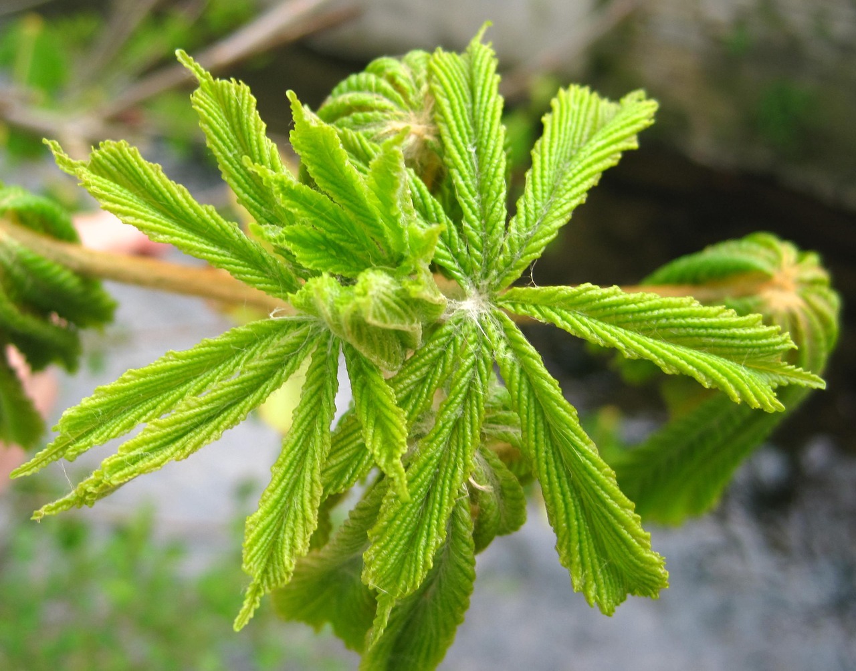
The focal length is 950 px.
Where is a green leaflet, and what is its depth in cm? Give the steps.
Pixel: (674, 335)
Edge pixels: (512, 289), (822, 381)
Apparent span = √((822 − 512)² + (381 − 289)²) = 323 px
Physical span ≈ 6.0 cm
Depth = focal length × physical span / apparent span = 950 × 6.0 / 323 = 17.6 cm
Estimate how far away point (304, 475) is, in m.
0.169
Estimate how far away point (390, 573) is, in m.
0.169
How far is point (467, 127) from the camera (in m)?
0.195
